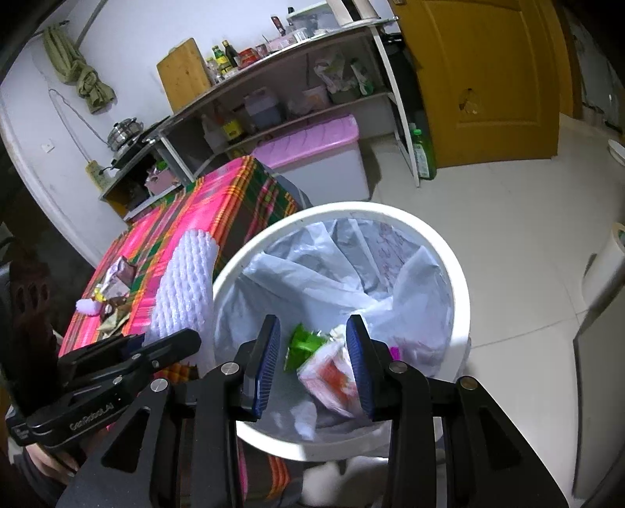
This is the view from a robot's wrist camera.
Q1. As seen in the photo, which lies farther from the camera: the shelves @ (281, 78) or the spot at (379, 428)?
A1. shelves @ (281, 78)

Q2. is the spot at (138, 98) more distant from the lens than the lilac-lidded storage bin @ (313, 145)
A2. yes

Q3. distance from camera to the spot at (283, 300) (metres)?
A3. 0.300

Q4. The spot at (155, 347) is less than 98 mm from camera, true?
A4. no

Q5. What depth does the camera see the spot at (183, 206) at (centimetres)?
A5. 42.0

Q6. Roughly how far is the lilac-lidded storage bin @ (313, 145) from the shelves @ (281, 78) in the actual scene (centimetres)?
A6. 55.3

